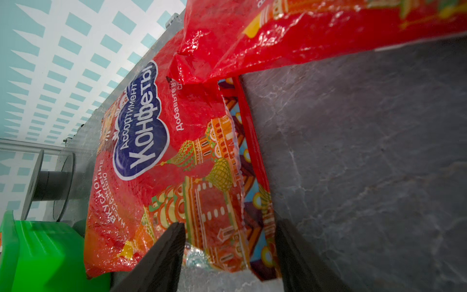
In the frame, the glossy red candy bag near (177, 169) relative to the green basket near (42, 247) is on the right.
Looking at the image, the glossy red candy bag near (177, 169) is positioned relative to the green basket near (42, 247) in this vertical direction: up.
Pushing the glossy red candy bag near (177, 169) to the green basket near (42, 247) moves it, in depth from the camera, farther
